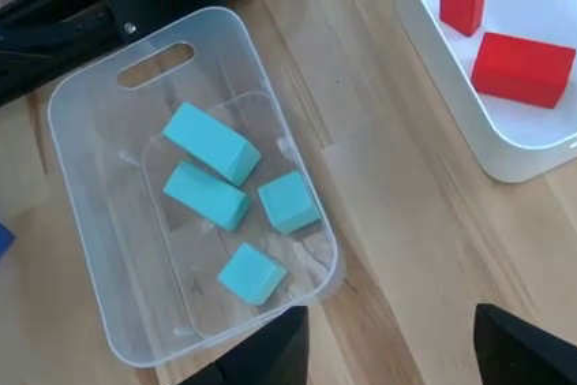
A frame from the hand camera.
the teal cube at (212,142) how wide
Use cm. Roughly 2.9 centimeters.
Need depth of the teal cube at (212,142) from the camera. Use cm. Close to 31.1 centimeters.
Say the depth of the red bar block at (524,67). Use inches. The camera is 11.5 inches from the red bar block at (524,67).
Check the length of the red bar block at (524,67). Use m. 0.061 meters.
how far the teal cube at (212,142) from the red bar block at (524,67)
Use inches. About 8.6 inches apart.
